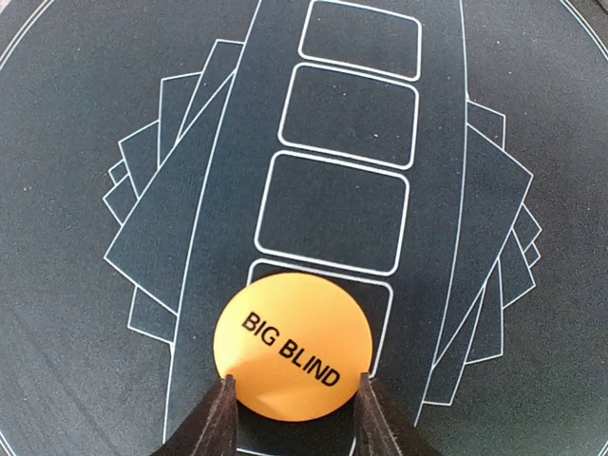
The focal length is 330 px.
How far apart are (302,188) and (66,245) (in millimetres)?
90

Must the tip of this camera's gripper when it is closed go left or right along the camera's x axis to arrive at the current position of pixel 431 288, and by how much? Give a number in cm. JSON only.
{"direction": "right", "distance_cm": 4.4}

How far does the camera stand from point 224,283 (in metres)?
0.10

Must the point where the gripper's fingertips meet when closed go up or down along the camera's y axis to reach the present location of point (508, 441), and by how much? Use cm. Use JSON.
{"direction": "down", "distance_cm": 3.4}

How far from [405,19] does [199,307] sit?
0.14 metres

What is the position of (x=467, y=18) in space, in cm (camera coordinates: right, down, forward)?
(7.7, -9.3, 11.0)

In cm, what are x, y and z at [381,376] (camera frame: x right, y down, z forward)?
(2.8, 4.8, 9.7)

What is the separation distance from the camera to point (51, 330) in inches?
3.89

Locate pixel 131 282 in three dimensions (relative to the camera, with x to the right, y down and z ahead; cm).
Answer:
(-5.6, 1.8, 10.0)

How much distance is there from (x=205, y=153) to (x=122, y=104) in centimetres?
4.3

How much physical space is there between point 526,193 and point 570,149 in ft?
0.12

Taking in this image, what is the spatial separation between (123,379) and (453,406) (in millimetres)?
118

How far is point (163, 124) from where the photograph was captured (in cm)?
10.6

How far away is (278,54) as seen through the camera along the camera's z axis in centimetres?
10.8

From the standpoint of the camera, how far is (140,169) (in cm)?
10.4

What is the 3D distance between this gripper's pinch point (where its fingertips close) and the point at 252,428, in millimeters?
22

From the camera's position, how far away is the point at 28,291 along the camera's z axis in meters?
0.10

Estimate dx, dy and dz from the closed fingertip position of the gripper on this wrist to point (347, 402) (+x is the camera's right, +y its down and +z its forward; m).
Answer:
(0.017, 0.005, 0.002)

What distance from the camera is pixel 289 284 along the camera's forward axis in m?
0.10

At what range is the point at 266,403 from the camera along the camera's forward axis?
9.1 centimetres

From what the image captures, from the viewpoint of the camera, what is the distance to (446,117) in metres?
0.10
